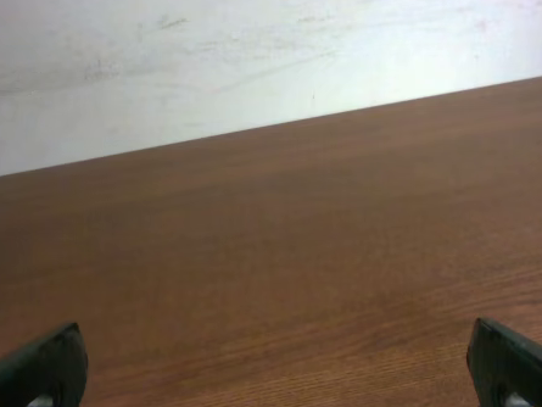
### How far does pixel [453, 152] lie from the point of view of this shot? (in centimeters)
About 47.7 cm.

### What's the camera's distance to pixel [116, 56]? (in centimeters)
Approximately 54.7 cm.

### camera to pixel [312, 188] distance pls
(in centimeters)
Approximately 45.7 cm.

### How far from the camera would you say pixel [39, 336] is? (in centimeters)
33.1 cm, roughly.

### How far off is pixel [423, 314] from pixel [312, 188]? (in centimeters)
20.4 cm

### How far apart are pixel [116, 56] and pixel [468, 301] in real space, point to point? (in centimeters)
I'd say 52.1 cm.

### What is the true 3D distance from pixel [453, 152] to pixel [177, 204]? (in centimeters)
The distance is about 34.1 cm.

### What's the depth to pixel [177, 204]? (in centimeters)
That's 47.2 cm.

